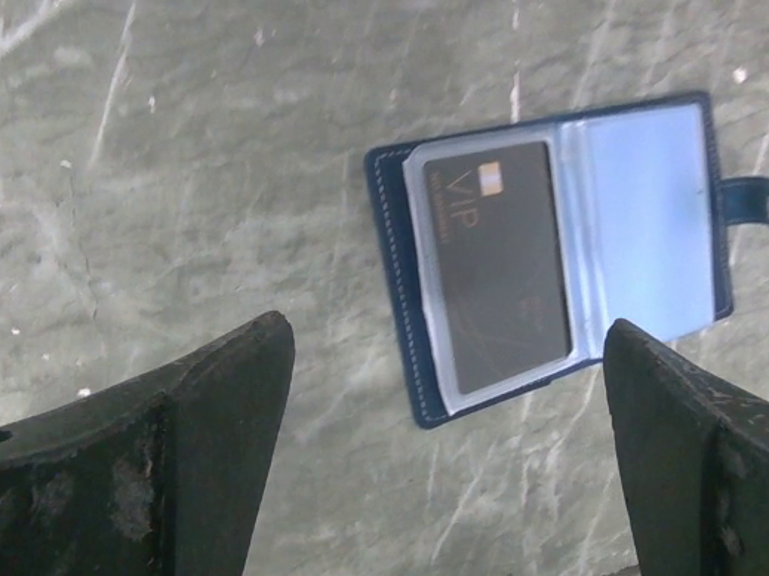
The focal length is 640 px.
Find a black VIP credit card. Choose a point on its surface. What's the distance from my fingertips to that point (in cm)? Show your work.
Where the fingertips would meet: at (446, 326), depth ≈ 14.9 cm
Black VIP credit card: at (489, 187), depth ≈ 23.0 cm
Ahead = object depth - fingertip depth = 23.0 - 14.9 = 8.1 cm
Right of the fingertips ≈ 1.2 cm
Down from the fingertips ≈ -4.0 cm
Distance = sqrt(ahead^2 + right^2 + down^2) = sqrt(8.1^2 + 1.2^2 + (-4.0)^2) = 9.1 cm
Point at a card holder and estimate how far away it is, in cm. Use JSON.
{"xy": [554, 218], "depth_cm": 24.5}
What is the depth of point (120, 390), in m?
0.097
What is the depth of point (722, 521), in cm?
7.9
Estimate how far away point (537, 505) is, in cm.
26.7
